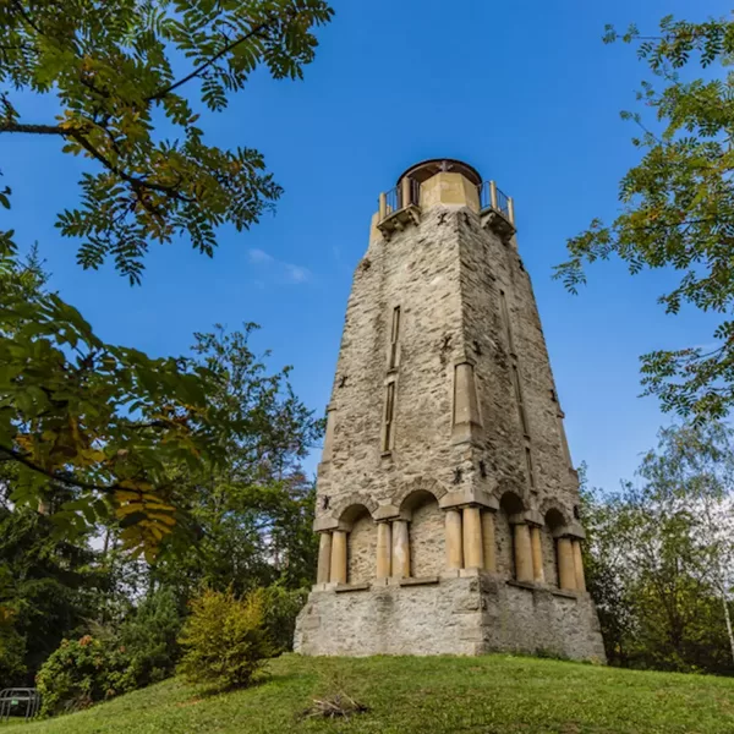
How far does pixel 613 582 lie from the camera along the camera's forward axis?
65.5ft

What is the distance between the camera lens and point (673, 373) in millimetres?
5531

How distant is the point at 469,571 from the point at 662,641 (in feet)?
38.2

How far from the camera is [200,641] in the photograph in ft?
32.2

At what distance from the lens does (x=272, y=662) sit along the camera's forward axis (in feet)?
38.9

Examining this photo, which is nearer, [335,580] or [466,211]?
[335,580]

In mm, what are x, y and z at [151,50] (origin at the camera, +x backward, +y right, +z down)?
(-2793, -1042, -1525)

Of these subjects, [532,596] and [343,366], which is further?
[343,366]

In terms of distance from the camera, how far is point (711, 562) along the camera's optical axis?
18.9 metres

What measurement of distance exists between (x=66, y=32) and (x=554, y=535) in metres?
14.1

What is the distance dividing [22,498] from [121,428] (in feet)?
1.20

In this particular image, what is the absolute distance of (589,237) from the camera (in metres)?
6.00

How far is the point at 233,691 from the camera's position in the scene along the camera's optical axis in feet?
31.1

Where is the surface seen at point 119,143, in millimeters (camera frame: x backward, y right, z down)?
(-2672, -1143, -1030)

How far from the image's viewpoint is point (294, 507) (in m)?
20.2

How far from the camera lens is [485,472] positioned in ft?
40.1

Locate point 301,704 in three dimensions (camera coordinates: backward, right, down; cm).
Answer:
(-782, -88, 455)

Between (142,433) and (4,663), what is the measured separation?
19269 mm

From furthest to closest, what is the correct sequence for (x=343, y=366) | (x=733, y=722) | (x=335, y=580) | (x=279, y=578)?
(x=279, y=578), (x=343, y=366), (x=335, y=580), (x=733, y=722)

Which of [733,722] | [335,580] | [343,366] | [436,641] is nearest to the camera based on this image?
[733,722]

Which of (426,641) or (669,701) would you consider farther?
(426,641)

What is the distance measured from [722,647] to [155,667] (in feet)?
55.9

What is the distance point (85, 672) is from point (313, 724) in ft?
33.1
